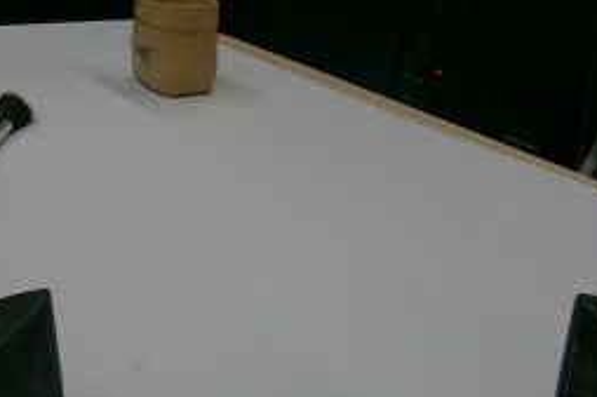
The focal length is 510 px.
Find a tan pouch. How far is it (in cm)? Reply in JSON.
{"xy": [175, 31], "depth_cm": 43.0}
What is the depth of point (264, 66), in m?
0.58
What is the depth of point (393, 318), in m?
0.25
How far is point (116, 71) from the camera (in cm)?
50.6
